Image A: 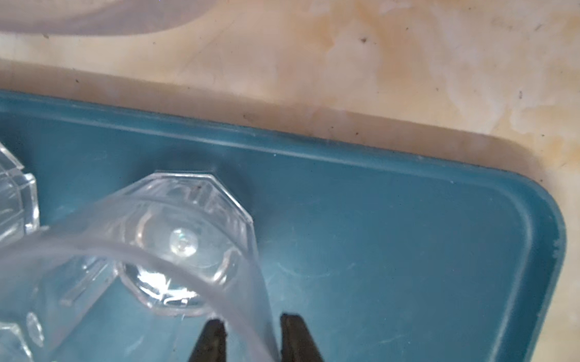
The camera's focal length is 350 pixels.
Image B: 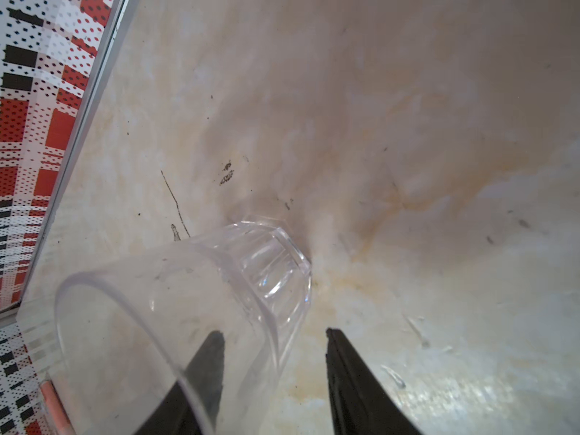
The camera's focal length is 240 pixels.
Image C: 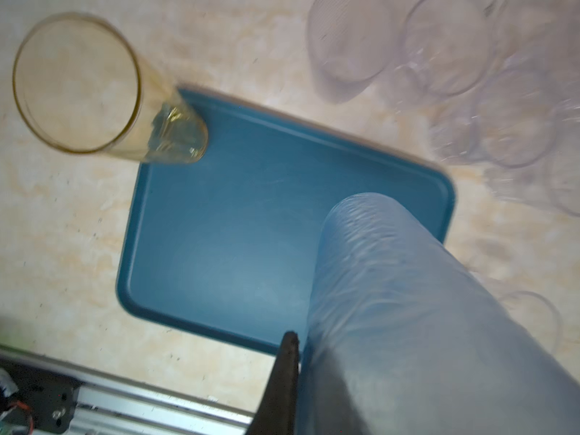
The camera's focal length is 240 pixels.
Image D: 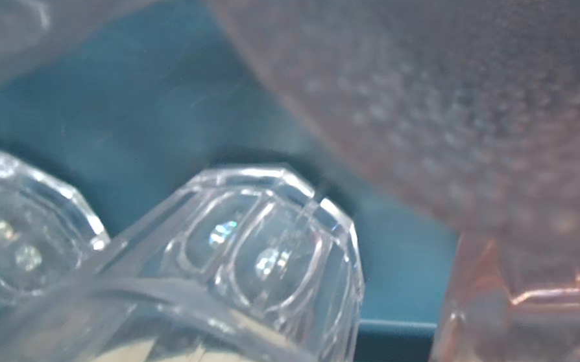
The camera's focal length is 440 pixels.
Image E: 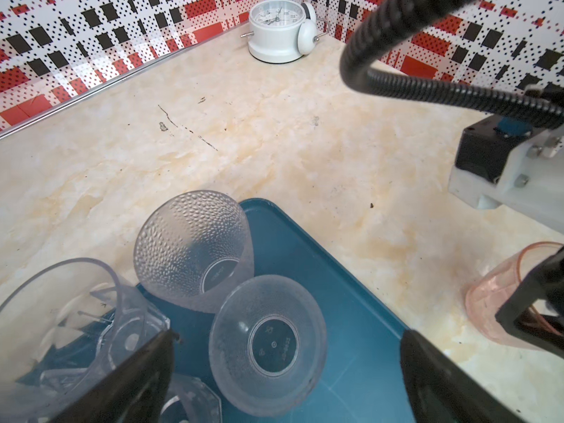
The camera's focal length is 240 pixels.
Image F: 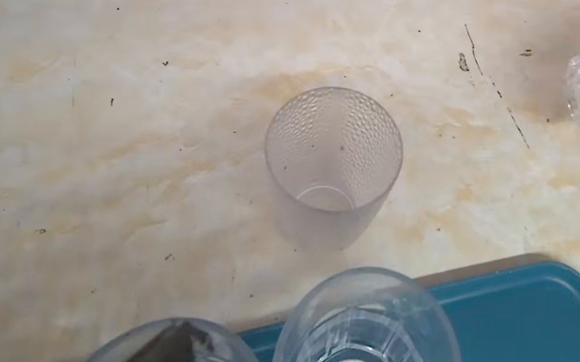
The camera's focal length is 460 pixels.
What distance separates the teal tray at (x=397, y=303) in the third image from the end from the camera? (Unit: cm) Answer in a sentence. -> Relative to the camera, the teal tray at (x=397, y=303) in the third image from the end sits at a depth of 15.3 cm.
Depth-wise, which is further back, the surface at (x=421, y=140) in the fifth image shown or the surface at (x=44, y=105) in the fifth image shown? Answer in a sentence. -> When the surface at (x=421, y=140) in the fifth image shown and the surface at (x=44, y=105) in the fifth image shown are compared by camera distance, the farther is the surface at (x=44, y=105) in the fifth image shown.
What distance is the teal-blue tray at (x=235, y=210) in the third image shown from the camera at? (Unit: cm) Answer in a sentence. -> From the lens, the teal-blue tray at (x=235, y=210) in the third image shown is about 31.1 cm away.
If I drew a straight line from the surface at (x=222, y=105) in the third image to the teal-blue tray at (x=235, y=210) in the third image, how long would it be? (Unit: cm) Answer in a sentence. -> Taking depth into account, the surface at (x=222, y=105) in the third image and the teal-blue tray at (x=235, y=210) in the third image are 11.9 cm apart.
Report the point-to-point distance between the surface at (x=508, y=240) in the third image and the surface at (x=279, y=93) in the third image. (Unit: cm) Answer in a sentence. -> The distance from the surface at (x=508, y=240) in the third image to the surface at (x=279, y=93) in the third image is 34.9 cm.
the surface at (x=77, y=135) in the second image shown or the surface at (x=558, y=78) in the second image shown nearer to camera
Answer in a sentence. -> Between the surface at (x=77, y=135) in the second image shown and the surface at (x=558, y=78) in the second image shown, the one closer to the camera is the surface at (x=558, y=78) in the second image shown.
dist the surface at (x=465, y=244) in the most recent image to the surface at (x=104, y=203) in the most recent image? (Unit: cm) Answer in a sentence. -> Going straight from the surface at (x=465, y=244) in the most recent image to the surface at (x=104, y=203) in the most recent image covers 25.2 cm.
